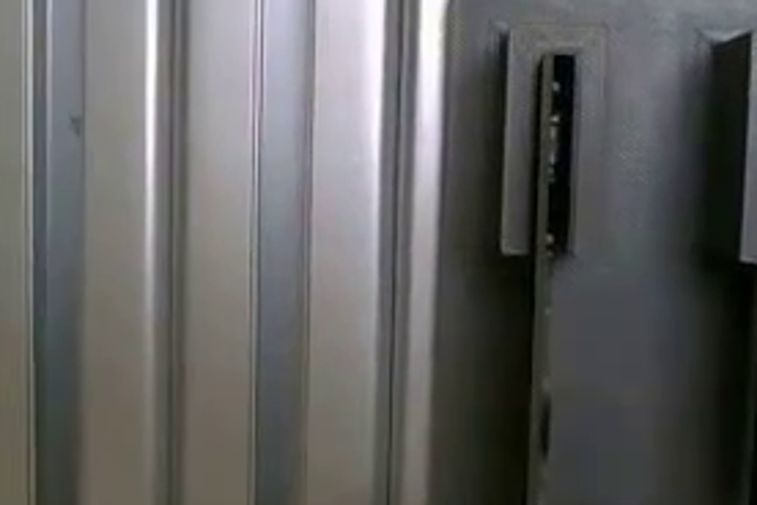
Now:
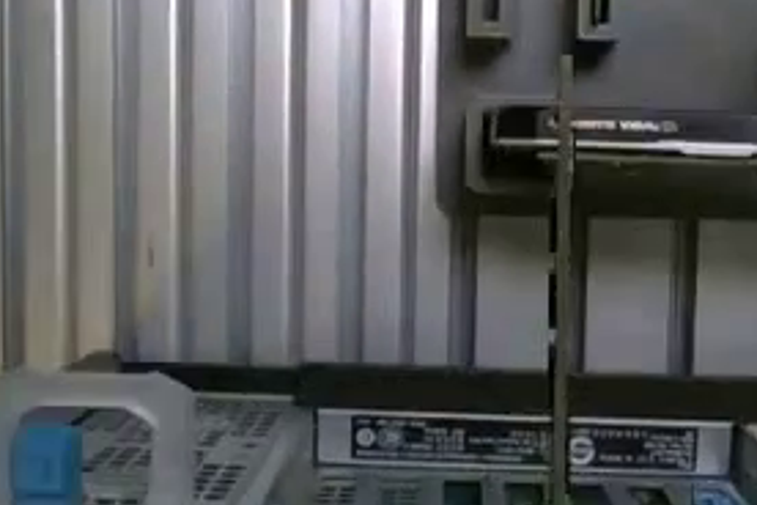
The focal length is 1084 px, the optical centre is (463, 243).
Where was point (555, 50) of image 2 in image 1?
out of view
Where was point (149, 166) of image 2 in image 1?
out of view
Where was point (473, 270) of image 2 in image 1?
out of view
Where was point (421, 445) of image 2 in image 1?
out of view
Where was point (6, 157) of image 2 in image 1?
out of view
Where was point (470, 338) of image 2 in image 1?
out of view
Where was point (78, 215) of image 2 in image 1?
out of view
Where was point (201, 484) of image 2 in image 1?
out of view
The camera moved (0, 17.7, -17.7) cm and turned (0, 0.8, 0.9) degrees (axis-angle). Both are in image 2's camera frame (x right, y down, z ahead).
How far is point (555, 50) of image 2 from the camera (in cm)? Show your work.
Match in image 1: out of view, so can't triangulate
Depth ≈ 37.1 cm
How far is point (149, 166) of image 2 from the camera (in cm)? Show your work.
Match in image 1: out of view, so can't triangulate
Depth ≈ 37.9 cm
